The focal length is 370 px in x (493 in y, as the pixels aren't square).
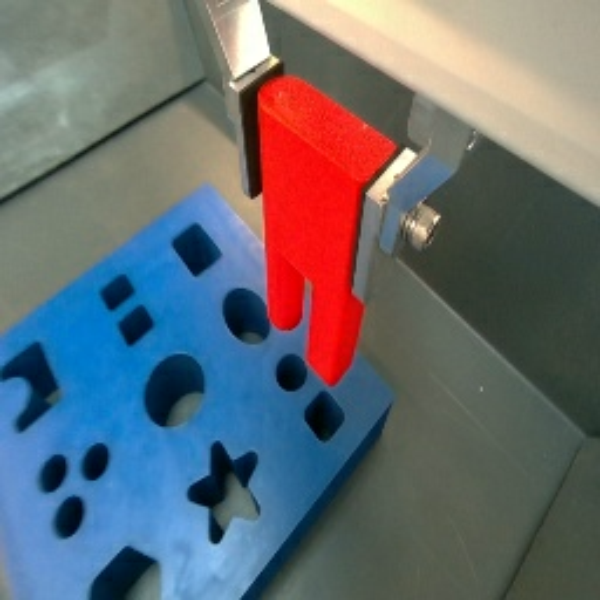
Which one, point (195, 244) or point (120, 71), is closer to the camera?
point (195, 244)

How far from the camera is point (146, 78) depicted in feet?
1.606

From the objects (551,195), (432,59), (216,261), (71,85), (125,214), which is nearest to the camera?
(432,59)

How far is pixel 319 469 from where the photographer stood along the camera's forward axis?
23.0cm

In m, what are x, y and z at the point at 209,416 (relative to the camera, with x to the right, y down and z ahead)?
(-0.056, 0.059, 0.247)

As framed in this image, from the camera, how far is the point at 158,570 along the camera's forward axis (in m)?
0.250

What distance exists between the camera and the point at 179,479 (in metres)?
0.228

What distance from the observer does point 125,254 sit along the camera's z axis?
1.029ft

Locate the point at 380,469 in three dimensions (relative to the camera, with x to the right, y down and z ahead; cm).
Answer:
(6.7, 9.7, 27.7)

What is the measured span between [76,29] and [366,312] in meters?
0.438

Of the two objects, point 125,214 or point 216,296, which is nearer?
point 216,296

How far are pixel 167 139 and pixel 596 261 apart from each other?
45.0 cm

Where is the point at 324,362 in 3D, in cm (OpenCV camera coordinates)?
(1.4, 2.2, 16.9)

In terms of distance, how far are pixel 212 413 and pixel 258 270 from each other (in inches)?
3.82

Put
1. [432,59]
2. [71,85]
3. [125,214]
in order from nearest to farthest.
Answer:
[432,59] → [125,214] → [71,85]

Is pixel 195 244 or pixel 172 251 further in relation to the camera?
pixel 195 244

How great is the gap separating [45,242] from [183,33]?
0.936ft

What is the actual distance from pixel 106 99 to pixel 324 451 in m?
0.440

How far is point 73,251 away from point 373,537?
35.6cm

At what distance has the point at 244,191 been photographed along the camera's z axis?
15.0cm

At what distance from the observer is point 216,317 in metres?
0.282

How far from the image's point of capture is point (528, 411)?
0.295m

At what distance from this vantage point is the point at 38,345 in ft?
0.915
